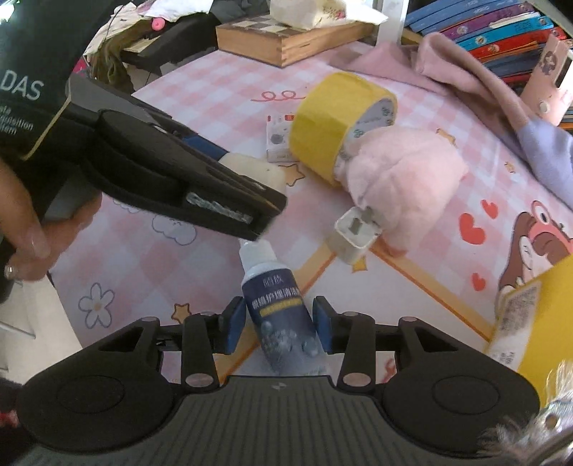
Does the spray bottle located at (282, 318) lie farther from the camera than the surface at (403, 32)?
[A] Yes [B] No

B

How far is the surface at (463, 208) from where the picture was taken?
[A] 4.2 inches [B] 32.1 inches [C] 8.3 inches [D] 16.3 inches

C

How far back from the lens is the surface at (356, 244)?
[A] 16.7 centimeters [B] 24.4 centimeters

A

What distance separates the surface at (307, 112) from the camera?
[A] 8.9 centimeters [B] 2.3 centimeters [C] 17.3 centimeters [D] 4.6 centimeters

C

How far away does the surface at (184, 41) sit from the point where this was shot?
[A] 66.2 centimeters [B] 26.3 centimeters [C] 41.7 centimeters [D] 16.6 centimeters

C

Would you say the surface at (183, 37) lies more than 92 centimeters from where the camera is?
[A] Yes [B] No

B

